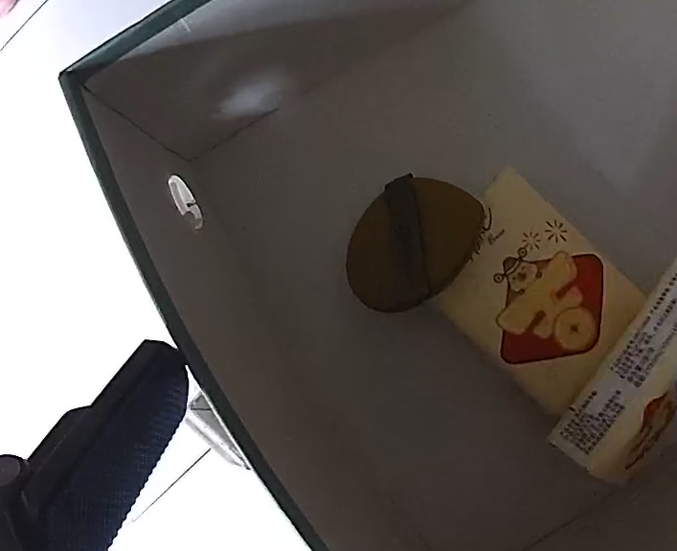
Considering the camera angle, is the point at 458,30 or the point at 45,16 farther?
the point at 45,16

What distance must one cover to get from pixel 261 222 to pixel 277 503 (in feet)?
0.393

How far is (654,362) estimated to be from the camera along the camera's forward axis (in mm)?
155

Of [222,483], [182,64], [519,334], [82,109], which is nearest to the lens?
[82,109]

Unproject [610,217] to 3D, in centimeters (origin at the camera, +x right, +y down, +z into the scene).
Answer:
(10.1, -2.0, 20.4)

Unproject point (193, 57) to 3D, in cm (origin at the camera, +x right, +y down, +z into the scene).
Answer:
(-4.1, -5.8, 15.0)

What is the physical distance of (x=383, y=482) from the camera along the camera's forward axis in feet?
0.684

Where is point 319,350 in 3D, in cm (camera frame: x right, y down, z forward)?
(-0.7, 2.7, 21.2)

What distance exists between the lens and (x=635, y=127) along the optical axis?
204mm

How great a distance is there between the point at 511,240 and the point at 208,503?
73.8cm

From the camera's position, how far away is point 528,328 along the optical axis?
183 millimetres

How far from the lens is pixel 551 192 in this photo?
0.677 feet

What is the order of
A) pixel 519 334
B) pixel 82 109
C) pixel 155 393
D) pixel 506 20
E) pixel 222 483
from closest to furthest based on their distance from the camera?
pixel 155 393 < pixel 82 109 < pixel 519 334 < pixel 506 20 < pixel 222 483

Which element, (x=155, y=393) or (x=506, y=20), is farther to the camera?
(x=506, y=20)

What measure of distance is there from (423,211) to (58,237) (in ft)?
2.553

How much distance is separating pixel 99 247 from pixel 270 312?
685 millimetres

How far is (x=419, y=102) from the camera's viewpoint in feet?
0.700

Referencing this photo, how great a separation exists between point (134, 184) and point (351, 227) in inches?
3.72

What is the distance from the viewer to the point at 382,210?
20.1cm

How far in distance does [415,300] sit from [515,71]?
102 mm

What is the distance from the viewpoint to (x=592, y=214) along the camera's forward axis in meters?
0.204

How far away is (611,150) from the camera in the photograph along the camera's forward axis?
204 millimetres

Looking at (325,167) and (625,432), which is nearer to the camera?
(625,432)
